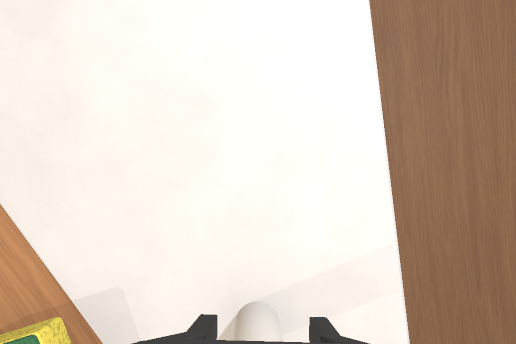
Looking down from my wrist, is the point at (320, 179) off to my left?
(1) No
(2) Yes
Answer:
1
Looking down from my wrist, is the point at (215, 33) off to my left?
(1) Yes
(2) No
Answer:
1
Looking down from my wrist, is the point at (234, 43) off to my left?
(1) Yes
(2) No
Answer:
1
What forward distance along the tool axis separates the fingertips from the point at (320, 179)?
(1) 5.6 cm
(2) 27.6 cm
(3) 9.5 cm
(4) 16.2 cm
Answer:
3
